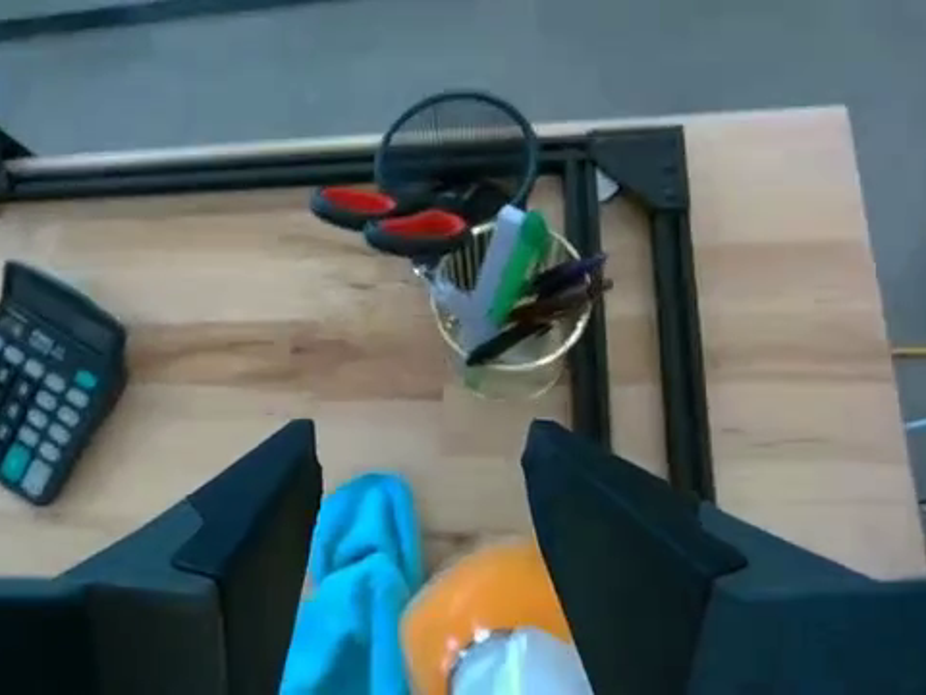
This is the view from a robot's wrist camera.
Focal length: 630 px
On which side, left or right, of the fingers is the cloth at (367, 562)?
=> Left
Going 400 mm along the direction the fingers point: short of the cloth still? Answer yes or no.
=> No
Give the up/down error between the gripper's forward axis and the cloth, measured in the wrist camera view.
=> Down 176 mm
